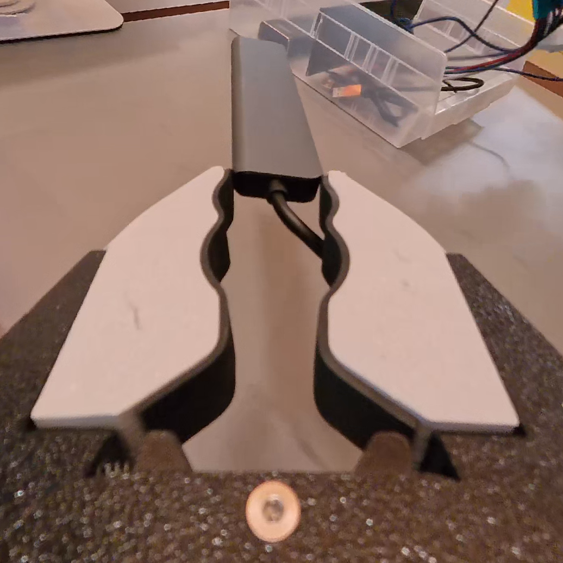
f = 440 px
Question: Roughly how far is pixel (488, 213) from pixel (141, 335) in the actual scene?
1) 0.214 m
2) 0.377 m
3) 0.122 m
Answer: 2

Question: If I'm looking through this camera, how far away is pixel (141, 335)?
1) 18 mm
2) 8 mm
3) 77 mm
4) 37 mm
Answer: 3

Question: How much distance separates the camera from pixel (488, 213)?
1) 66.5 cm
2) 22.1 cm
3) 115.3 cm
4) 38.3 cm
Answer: 4

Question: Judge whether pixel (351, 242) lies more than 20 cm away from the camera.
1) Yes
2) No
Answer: 2

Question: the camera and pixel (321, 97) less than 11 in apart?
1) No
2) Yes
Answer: 1

